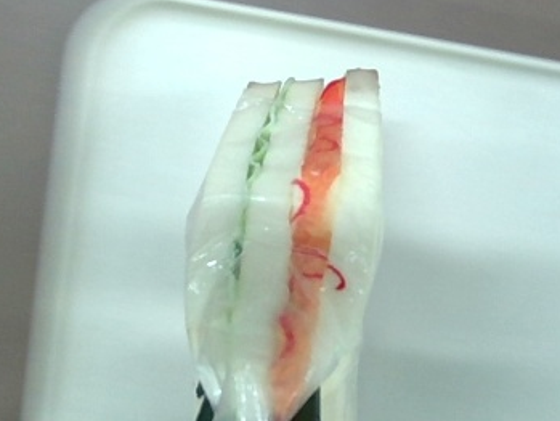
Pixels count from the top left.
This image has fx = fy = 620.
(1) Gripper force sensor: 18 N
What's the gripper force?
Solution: 18 N
(2) What's the depth of the point at (98, 228) in this frame?
Solution: Around 28.4 centimetres.
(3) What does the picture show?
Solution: A plastic-wrapped white-bread sandwich with green and orange-red fillings is held over a white tray.
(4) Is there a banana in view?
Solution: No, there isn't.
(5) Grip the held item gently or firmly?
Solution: Gently
(6) Tell me how far into the scene the sandwich @ (288, 272) sits, measured from the camera.
Solution: The camera is 14.3 centimetres from the sandwich @ (288, 272).
(7) Q: distance between the sandwich @ (288, 272) and the point at (114, 235)?
Solution: I'd say 16.1 centimetres.
